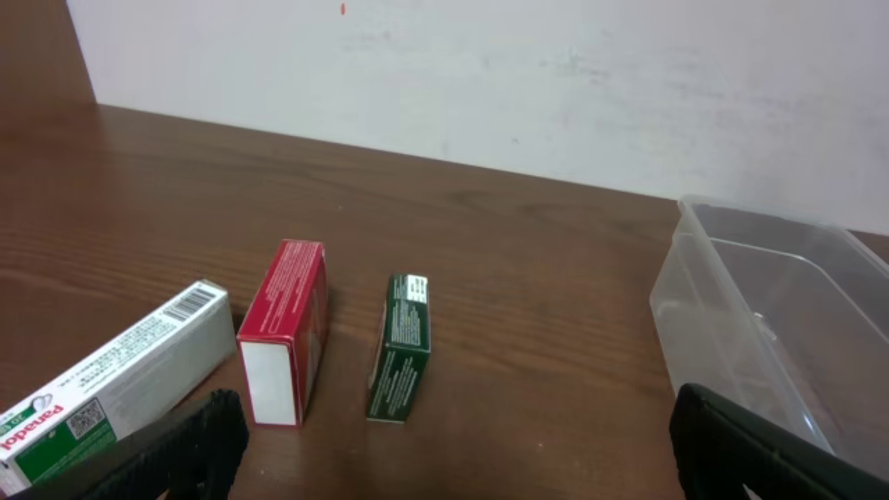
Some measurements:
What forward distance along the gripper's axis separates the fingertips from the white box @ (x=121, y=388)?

Roughly 4 inches.

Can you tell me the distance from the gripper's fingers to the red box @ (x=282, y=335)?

I estimate 6 inches.

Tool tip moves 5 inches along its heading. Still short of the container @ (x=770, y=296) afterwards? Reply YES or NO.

YES.

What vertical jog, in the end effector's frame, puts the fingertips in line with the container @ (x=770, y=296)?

Shift 5 inches down.

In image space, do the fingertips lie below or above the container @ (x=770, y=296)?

The fingertips appear below the container @ (x=770, y=296) in the camera image.

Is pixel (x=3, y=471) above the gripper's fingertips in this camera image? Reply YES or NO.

NO.

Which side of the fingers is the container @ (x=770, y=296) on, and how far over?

It's 11 inches to the right.

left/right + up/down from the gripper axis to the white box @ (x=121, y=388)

Move the gripper 6 inches to the left and 3 inches down.

